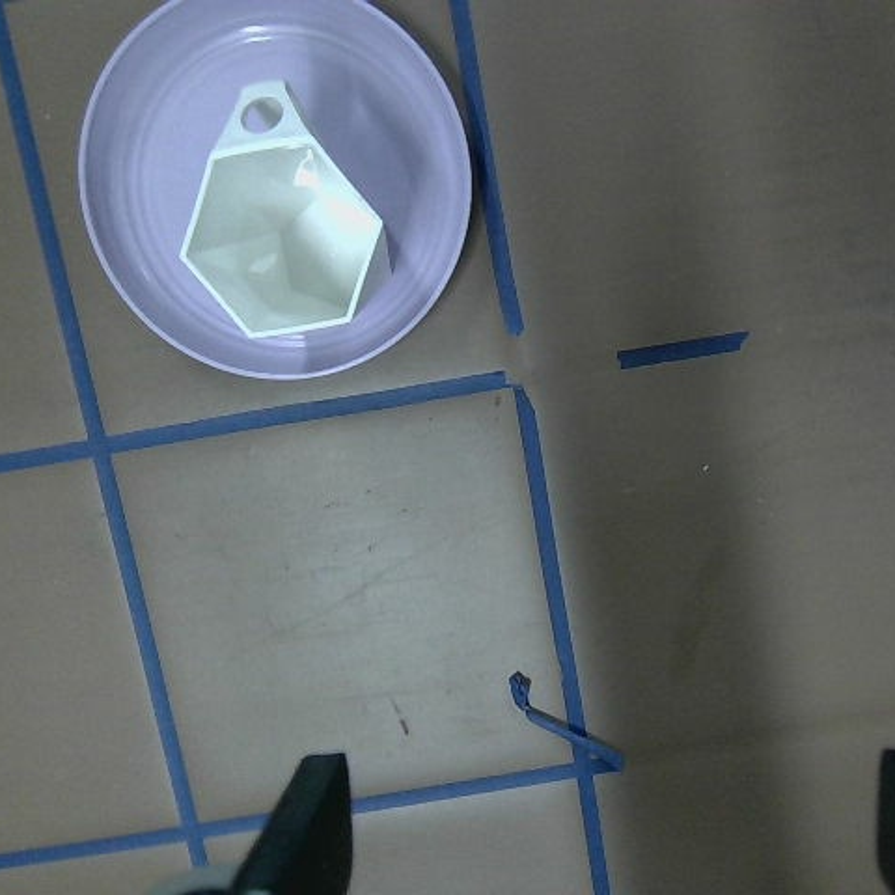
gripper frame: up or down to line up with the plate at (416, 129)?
up
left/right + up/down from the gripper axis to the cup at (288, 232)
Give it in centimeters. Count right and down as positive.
(-14.5, -13.8)
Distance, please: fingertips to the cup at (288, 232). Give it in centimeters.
35.2
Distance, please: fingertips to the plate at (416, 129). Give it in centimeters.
38.2
